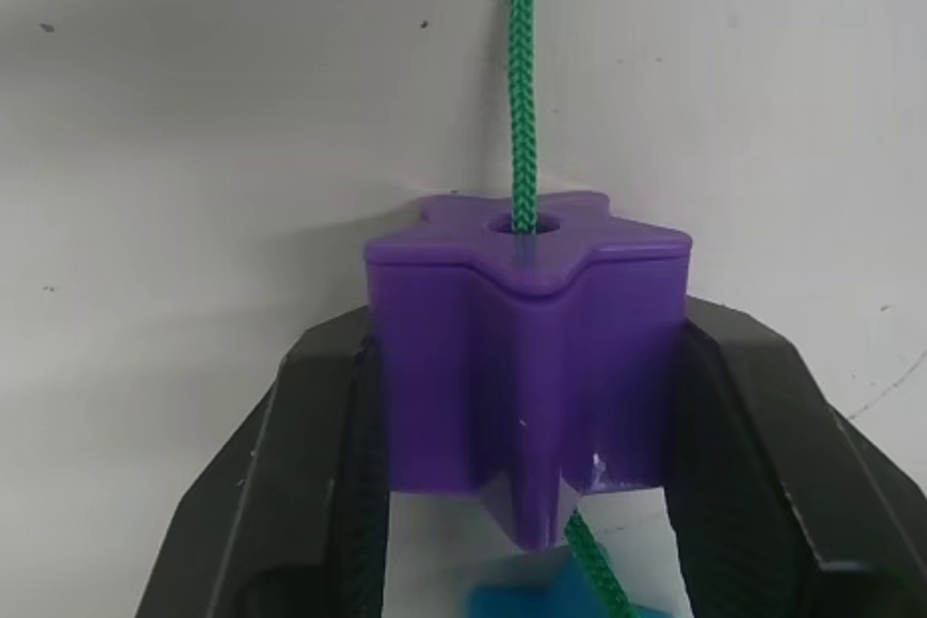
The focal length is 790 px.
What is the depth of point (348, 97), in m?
0.10
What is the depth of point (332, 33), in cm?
10.1
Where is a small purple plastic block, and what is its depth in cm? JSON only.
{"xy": [524, 344], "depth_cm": 7.5}
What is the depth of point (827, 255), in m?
0.11
